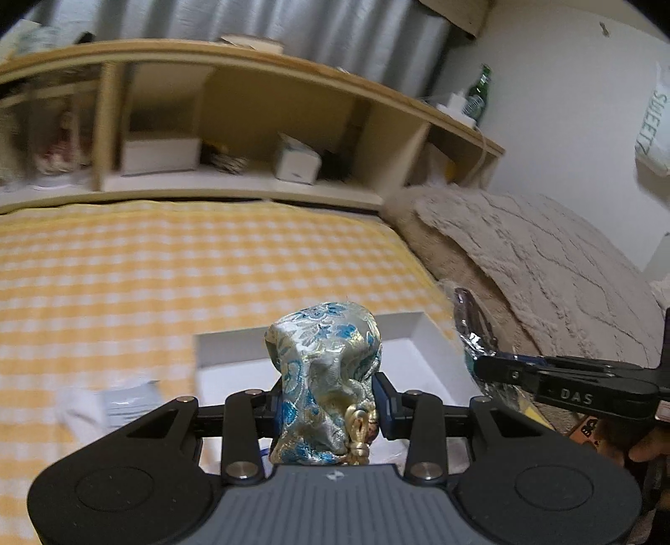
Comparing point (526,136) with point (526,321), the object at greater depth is point (526,136).
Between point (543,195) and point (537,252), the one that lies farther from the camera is point (543,195).
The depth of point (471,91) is 0.772 metres.
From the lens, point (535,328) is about 0.459 metres away.
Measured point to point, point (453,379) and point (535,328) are 0.204 metres apart.
